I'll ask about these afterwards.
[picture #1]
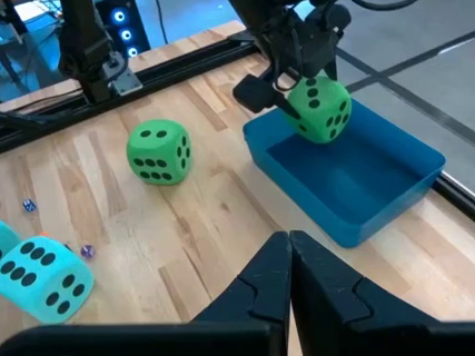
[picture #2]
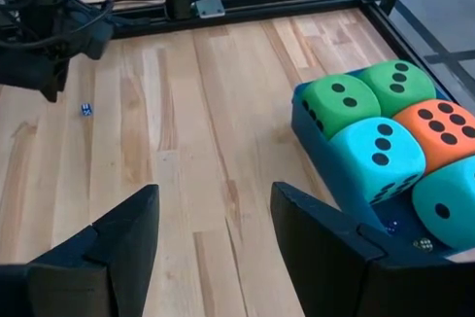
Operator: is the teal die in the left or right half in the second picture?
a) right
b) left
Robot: a
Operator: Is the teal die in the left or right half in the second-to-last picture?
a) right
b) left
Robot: b
